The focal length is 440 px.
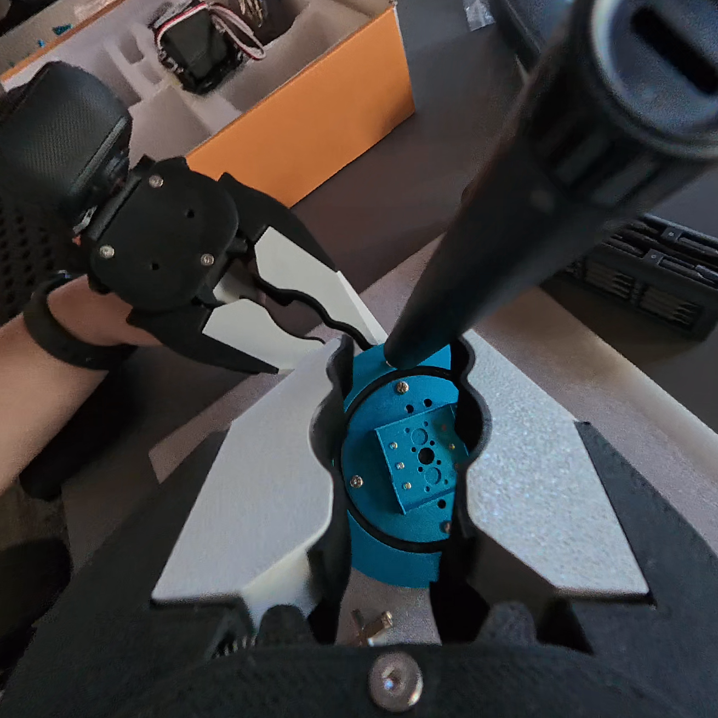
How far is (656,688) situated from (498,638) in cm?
1.9

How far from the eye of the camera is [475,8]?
44.4cm

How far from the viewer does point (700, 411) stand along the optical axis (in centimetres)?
21.6

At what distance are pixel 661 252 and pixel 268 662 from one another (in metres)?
0.263

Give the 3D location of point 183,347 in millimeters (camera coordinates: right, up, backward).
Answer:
(-82, 5, -223)

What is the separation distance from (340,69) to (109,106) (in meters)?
0.248

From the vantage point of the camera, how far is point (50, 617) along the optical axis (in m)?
0.064

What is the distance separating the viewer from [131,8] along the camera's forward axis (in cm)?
51.6

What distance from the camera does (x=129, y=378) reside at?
0.371 m

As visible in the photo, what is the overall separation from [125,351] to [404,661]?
31.1 centimetres

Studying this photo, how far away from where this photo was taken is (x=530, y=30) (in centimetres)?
33.8

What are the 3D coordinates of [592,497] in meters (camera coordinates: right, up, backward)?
(0.041, -0.024, -0.073)

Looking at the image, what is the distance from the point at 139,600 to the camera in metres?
0.065

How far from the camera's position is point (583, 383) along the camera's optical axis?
0.799ft

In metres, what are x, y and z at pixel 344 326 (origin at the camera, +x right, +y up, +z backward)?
(-0.006, 0.016, -0.234)

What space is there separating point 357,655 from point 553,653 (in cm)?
2.3

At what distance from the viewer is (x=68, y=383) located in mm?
314
